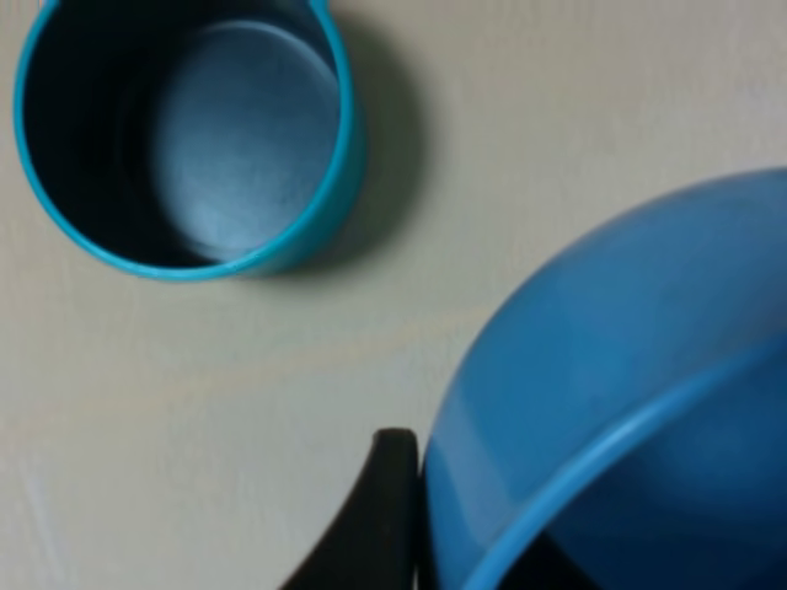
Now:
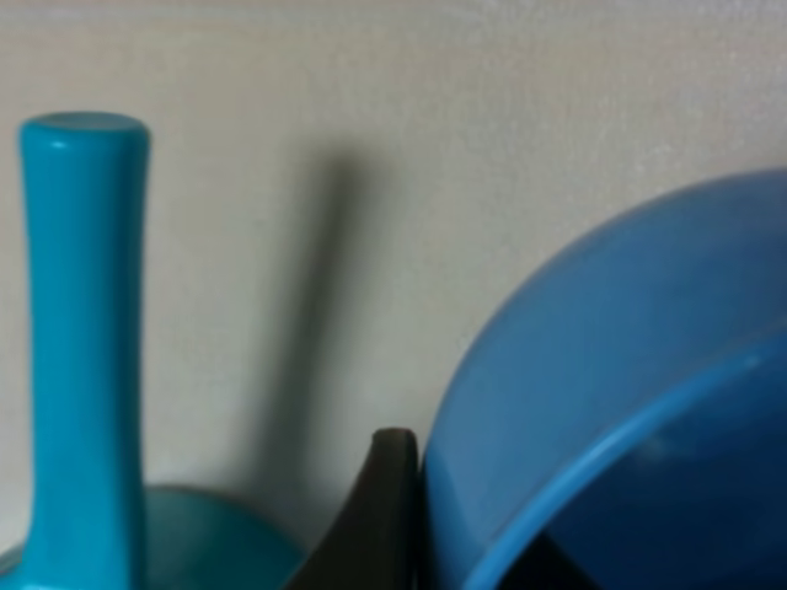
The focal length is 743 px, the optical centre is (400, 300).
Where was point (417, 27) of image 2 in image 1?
out of view
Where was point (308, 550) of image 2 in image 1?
on the gripper
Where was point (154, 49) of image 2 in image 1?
out of view
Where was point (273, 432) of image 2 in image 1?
out of view
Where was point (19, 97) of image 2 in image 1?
out of view
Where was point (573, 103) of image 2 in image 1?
out of view
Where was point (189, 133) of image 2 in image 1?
out of view
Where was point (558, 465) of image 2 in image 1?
on the gripper
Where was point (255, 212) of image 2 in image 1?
out of view
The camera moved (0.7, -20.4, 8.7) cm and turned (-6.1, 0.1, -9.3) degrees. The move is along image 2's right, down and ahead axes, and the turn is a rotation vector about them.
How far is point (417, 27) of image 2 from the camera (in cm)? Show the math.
Same point in image 1: out of view, so can't triangulate
Depth ≈ 19.2 cm
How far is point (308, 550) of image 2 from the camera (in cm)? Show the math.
Same point in image 1: it moves with the camera, so can't triangulate
Depth ≈ 8.6 cm
